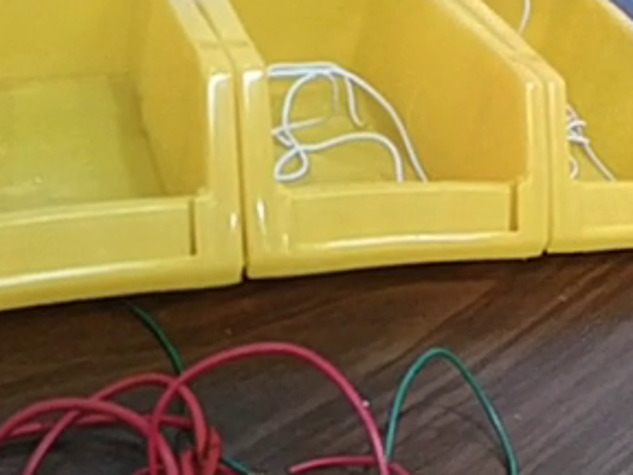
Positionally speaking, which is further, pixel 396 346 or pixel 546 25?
pixel 546 25

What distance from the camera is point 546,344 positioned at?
0.922 ft

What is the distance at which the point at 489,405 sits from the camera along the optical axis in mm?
244

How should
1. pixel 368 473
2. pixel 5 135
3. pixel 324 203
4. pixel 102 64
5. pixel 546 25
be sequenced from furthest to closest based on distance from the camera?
1. pixel 546 25
2. pixel 102 64
3. pixel 5 135
4. pixel 324 203
5. pixel 368 473

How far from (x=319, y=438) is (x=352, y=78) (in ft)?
0.690

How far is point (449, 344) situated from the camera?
269 mm

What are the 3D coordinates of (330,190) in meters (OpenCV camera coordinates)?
(0.005, -0.016, 0.245)

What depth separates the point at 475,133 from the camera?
0.299 metres

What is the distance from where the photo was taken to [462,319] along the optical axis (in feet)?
0.921

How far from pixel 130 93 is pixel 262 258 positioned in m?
0.150

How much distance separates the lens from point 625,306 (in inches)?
12.25

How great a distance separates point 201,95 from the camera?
22.5cm

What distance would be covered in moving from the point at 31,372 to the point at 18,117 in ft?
0.471

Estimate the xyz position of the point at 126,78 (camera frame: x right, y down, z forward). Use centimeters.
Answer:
(-9.1, -7.9, 34.9)

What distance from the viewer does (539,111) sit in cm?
27.0

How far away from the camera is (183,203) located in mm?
225

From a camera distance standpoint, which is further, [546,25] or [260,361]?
[546,25]

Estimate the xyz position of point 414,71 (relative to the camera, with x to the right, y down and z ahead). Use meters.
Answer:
(0.046, -0.077, 0.338)

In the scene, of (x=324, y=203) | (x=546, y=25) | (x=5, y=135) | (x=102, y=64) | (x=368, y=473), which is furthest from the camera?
(x=546, y=25)

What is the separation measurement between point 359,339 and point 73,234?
107mm

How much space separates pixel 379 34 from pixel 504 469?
225 mm

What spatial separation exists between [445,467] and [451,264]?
0.100 m

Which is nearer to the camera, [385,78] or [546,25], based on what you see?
[385,78]
